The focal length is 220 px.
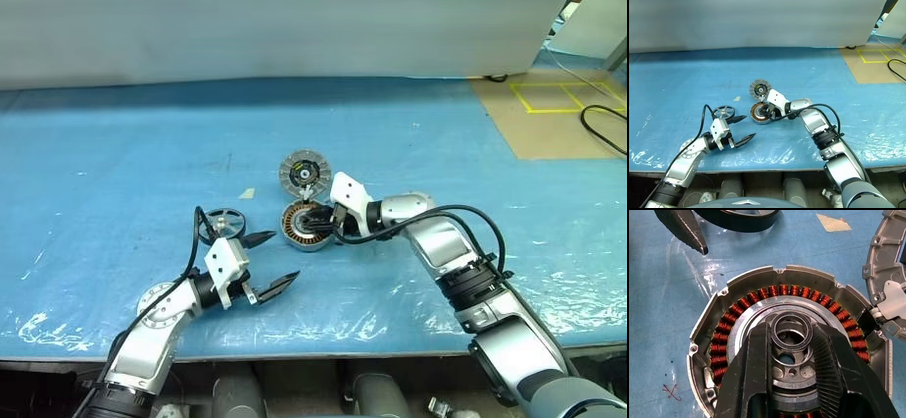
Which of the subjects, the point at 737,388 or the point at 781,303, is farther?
the point at 781,303

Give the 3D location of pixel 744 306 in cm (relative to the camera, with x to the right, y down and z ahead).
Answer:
(-1.2, -0.4, 11.7)

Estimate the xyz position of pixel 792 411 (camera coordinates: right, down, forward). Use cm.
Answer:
(1.0, 3.8, 8.6)

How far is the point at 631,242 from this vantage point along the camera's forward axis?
17.6 cm

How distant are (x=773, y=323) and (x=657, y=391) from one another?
0.249ft

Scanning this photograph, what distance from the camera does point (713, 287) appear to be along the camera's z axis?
0.512 ft

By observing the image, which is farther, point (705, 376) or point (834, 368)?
point (705, 376)

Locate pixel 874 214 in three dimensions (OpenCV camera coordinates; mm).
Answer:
(106, -98, 211)

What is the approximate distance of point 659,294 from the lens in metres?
0.151

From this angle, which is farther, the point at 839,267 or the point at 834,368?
the point at 839,267

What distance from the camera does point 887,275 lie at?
0.108 m

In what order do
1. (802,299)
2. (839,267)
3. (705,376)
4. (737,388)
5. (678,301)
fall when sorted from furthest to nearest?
1. (839,267)
2. (678,301)
3. (802,299)
4. (705,376)
5. (737,388)

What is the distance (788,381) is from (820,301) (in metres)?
0.050

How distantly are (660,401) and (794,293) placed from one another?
9.3 cm

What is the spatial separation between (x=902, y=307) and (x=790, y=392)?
63 millimetres

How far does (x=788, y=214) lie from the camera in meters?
0.205

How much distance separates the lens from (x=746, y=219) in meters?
0.166

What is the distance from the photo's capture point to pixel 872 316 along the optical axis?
0.109 metres

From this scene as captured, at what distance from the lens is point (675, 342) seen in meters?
0.133

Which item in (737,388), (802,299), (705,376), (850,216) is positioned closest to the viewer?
(737,388)

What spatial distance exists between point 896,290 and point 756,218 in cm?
11.6

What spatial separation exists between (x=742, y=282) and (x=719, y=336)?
3.2 centimetres

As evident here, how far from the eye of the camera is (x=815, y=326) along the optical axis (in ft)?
0.317
